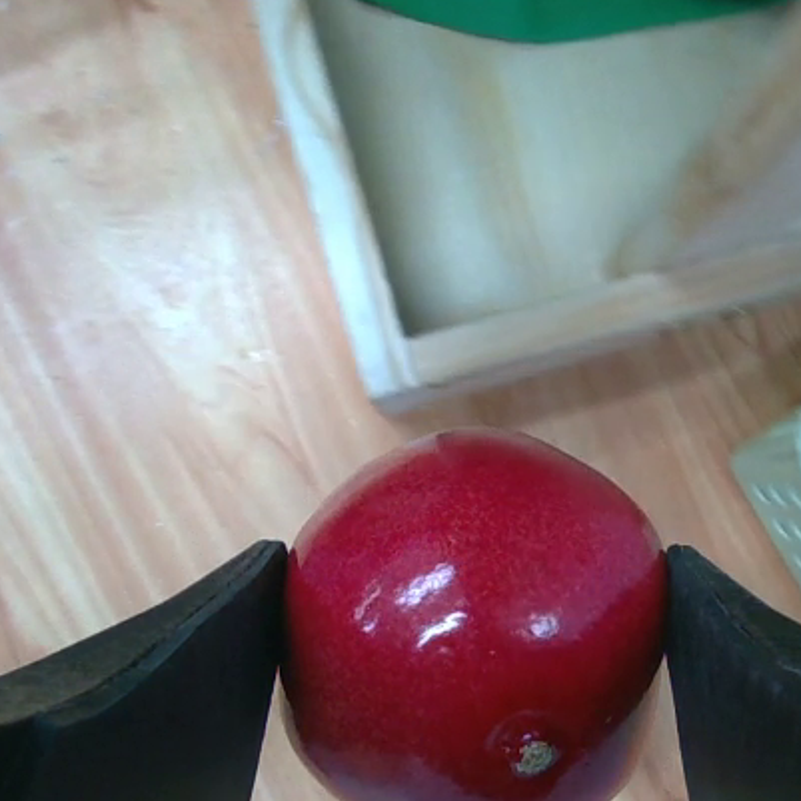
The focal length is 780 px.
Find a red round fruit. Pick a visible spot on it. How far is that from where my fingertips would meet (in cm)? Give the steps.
Where the fingertips would meet: at (475, 566), depth ~ 14.9 cm
Red round fruit: at (456, 650), depth ~ 11.4 cm
Ahead = object depth - fingertip depth = 11.4 - 14.9 = -3.5 cm
Right of the fingertips ~ -0.1 cm
Down from the fingertips ~ 0.8 cm
Distance = sqrt(ahead**2 + right**2 + down**2) = sqrt((-3.5)**2 + (-0.1)**2 + 0.8**2) = 3.6 cm
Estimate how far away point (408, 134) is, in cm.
28.3
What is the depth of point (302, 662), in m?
0.126
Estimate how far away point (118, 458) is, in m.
0.276
